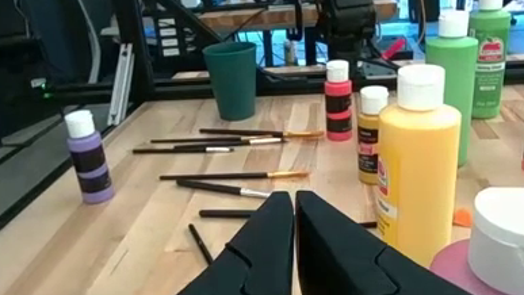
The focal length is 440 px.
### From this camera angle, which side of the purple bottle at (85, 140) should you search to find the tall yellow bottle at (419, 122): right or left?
right

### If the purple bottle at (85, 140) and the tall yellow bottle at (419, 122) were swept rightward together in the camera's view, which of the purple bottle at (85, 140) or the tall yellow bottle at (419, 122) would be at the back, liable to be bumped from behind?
the purple bottle

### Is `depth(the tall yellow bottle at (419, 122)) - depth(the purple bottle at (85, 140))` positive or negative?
negative

